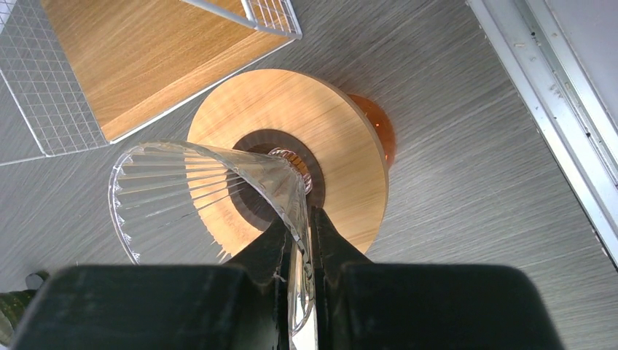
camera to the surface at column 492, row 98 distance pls ~24.2 centimetres
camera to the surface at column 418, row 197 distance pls ~28.6 centimetres
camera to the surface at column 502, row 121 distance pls ~24.4 centimetres
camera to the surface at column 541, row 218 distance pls ~25.4 centimetres
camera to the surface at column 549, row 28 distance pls ~24.4 centimetres
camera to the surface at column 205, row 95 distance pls ~33.8 centimetres
